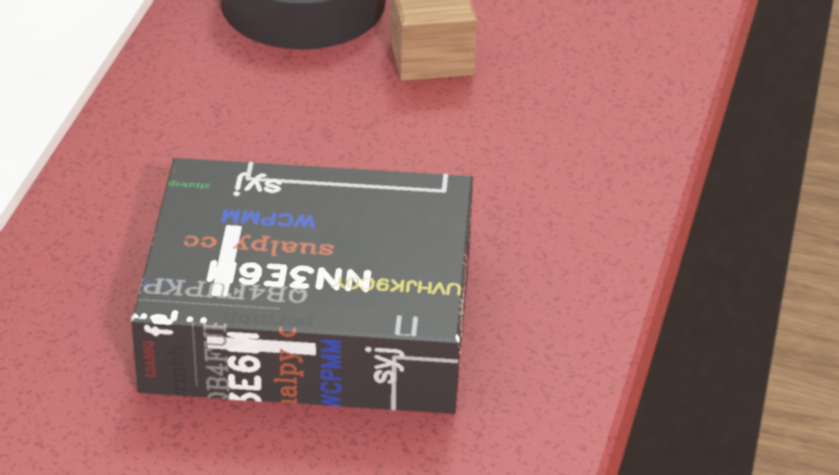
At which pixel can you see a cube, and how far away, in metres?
[433,38], 0.721 metres

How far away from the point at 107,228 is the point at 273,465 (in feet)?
0.370

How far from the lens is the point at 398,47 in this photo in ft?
2.393

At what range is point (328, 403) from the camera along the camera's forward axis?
0.614 meters

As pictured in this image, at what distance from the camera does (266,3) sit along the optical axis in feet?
2.410

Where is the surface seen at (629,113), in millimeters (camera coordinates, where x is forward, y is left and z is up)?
(721, -69, 41)

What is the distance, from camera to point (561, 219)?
26.75 inches

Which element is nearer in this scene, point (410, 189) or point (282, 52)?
point (410, 189)

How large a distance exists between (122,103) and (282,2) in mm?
63

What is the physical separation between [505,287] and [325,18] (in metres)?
0.134

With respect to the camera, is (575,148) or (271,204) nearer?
(271,204)

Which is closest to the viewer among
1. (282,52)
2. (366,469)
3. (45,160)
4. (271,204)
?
(366,469)

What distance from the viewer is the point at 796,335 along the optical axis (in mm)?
2012

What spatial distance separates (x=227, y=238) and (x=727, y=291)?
853 mm

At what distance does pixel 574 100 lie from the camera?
0.726 meters

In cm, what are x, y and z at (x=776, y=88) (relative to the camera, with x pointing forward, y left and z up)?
(132.7, -21.5, 9.0)

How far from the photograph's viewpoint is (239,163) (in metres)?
0.651

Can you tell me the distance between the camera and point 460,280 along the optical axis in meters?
0.614
